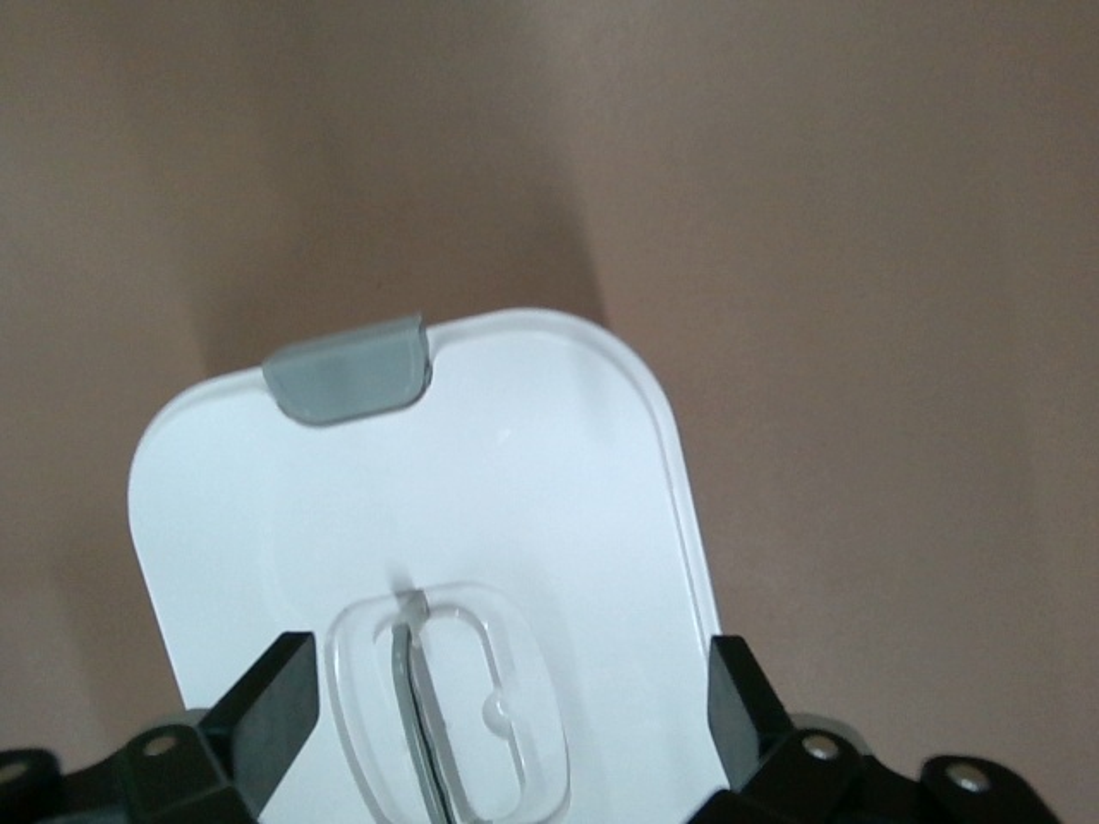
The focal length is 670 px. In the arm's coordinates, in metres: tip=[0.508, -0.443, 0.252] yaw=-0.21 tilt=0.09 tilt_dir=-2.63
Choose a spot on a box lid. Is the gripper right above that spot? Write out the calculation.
Box lid: pixel (512, 507)
Spot straight below the gripper: (546, 538)
Gap right in the image ≈ -0.013 m
Gap up in the image ≈ 0.013 m
Image right, in the arm's axes = (cos(yaw), sin(yaw)) = (cos(-0.21), sin(-0.21)) = (0.978, -0.208)
Image up, in the arm's axes = (-sin(yaw), cos(yaw)) = (0.208, 0.978)
Move = gap right * image right + gap up * image up = -0.013 * (0.978, -0.208) + 0.013 * (0.208, 0.978) = (-0.010, 0.015) m
Goal = tip + move = (0.508, -0.443) + (-0.010, 0.015) = (0.498, -0.428) m
Distance to move = sqrt((-0.010)^2 + 0.015^2) = 0.018 m
Lined up (within 0.02 m)? 0.018 < 0.02, so yes
